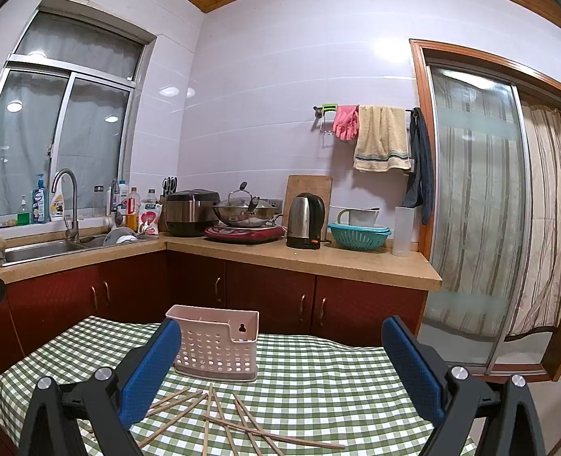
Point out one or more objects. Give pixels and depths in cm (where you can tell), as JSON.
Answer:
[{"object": "chopsticks", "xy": [249, 435], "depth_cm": 29.1}, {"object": "sliding glass door", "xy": [480, 221]}]

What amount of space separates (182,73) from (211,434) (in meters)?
2.241

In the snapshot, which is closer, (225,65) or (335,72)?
(335,72)

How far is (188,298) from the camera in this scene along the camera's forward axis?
1.045 metres

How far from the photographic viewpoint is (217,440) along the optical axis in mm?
273

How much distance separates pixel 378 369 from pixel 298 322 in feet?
1.255

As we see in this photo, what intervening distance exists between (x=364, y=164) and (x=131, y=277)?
3.952 feet

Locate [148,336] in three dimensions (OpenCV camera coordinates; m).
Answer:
(-0.368, 0.291, 0.566)

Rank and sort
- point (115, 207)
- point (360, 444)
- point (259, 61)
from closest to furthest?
1. point (360, 444)
2. point (115, 207)
3. point (259, 61)

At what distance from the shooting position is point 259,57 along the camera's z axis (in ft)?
4.756

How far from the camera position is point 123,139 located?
141.4cm

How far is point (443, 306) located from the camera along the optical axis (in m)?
1.273

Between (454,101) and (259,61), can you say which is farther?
(259,61)

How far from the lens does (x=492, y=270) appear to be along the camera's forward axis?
3.674ft

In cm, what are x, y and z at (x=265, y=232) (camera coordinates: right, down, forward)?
(-6.6, 2.1, 112.5)

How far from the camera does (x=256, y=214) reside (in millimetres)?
1136

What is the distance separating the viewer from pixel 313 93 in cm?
131.8

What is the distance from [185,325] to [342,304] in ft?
1.697
